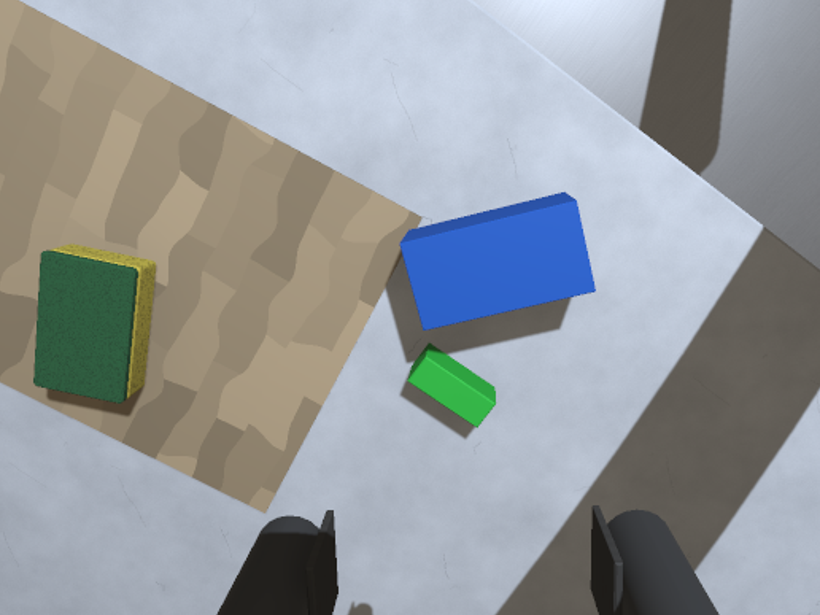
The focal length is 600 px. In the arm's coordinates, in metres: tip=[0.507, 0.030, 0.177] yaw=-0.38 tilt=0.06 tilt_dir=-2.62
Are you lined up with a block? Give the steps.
Block: pixel (498, 261)
Where the gripper would land: (474, 246)
Gap right in the picture ≈ 0.014 m
Gap up in the picture ≈ -0.009 m
Picture right, in the arm's axes = (cos(yaw), sin(yaw)) = (cos(-0.38), sin(-0.38)) = (0.929, -0.371)
Picture up, in the arm's axes = (-sin(yaw), cos(yaw)) = (0.371, 0.929)
Move = gap right · picture right + gap up · picture up = 0.014 · (0.929, -0.371) + (-0.009) · (0.371, 0.929) = (0.010, -0.014) m
Goal = tip + move = (0.507, 0.030) + (0.010, -0.014) = (0.517, 0.016) m
Distance to move = √(0.010² + (-0.014)²) = 0.017 m
Lined up (within 0.02 m)? 0.017 < 0.02, so yes
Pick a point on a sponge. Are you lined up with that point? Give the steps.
Sponge: pixel (92, 321)
Where the gripper would land: (474, 246)
Gap right in the picture ≈ -0.251 m
Gap up in the picture ≈ -0.050 m
Picture right, in the arm's axes = (cos(yaw), sin(yaw)) = (cos(-0.38), sin(-0.38)) = (0.929, -0.371)
Picture up, in the arm's axes = (-sin(yaw), cos(yaw)) = (0.371, 0.929)
Move = gap right · picture right + gap up · picture up = -0.251 · (0.929, -0.371) + (-0.050) · (0.371, 0.929) = (-0.252, 0.047) m
Goal = tip + move = (0.507, 0.030) + (-0.252, 0.047) = (0.255, 0.077) m
Distance to move = √((-0.252)² + 0.047²) = 0.256 m
Lined up (within 0.02 m)? 0.256 ≥ 0.02, so no
